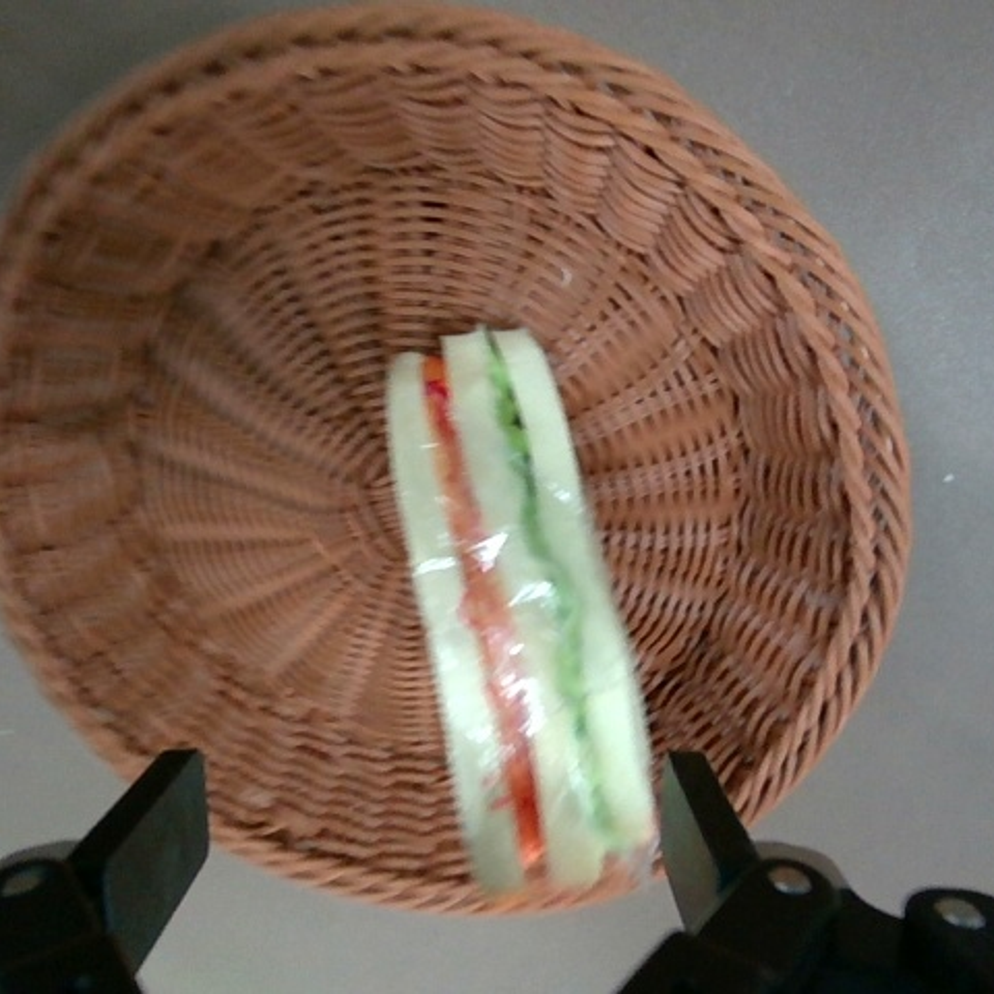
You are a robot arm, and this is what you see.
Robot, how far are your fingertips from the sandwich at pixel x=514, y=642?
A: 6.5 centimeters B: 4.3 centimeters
B
